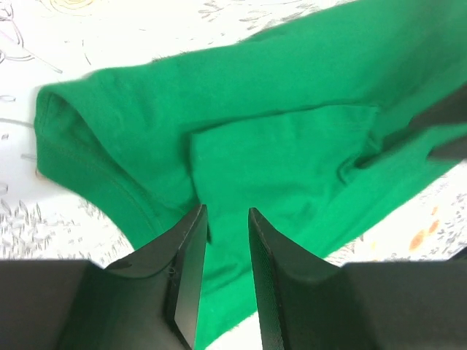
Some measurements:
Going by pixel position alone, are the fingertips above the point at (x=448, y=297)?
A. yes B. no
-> A.
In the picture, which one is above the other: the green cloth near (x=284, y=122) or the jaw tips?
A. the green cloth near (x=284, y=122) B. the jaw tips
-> A.
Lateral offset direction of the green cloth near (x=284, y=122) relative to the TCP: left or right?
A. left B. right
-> B.
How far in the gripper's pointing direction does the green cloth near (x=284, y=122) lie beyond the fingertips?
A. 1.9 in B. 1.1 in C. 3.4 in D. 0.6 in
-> C.
